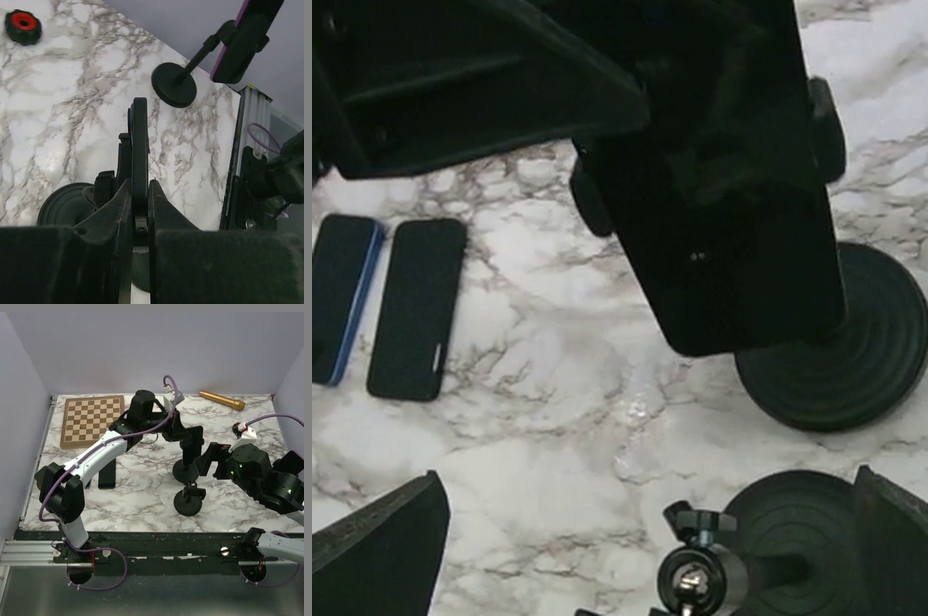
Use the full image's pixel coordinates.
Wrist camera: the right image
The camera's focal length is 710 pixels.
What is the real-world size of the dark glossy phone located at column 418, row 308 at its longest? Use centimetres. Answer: 14.8
